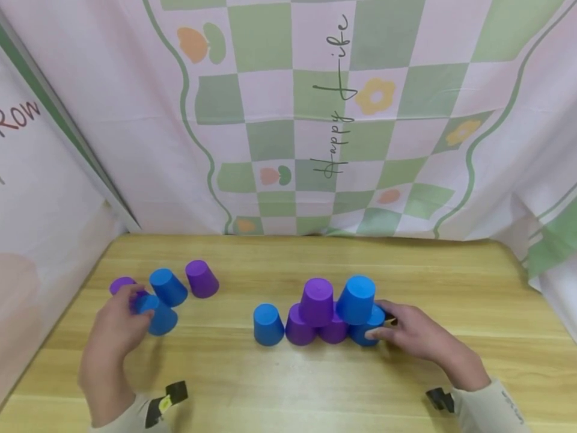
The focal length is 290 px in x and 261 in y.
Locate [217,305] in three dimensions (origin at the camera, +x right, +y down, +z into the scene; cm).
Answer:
(-15.3, 21.1, 61.3)

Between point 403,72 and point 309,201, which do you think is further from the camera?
point 309,201

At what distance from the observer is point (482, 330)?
55.1 centimetres

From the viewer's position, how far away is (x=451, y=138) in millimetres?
512

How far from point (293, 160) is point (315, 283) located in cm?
26.8

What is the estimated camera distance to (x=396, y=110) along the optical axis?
46.3 cm

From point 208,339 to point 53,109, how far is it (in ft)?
1.835

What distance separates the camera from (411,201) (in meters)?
0.639

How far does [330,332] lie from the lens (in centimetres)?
53.6

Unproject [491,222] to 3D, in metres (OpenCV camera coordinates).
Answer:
(0.461, 0.015, 0.660)

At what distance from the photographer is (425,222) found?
643mm

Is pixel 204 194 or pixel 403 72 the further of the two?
pixel 204 194

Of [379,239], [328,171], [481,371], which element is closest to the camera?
[481,371]

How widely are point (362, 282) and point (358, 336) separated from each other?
15.5cm

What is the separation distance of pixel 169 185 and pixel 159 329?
0.334 metres

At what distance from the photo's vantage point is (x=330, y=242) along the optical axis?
731 millimetres

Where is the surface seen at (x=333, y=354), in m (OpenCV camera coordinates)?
(0.083, 0.281, 0.529)

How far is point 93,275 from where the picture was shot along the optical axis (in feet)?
2.147

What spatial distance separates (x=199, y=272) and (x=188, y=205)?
0.671 feet

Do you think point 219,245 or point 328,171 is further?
point 219,245

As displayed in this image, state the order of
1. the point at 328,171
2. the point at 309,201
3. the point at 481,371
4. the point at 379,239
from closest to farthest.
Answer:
the point at 481,371 → the point at 328,171 → the point at 309,201 → the point at 379,239

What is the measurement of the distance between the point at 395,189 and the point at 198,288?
488 mm

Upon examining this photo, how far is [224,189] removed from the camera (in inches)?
24.73
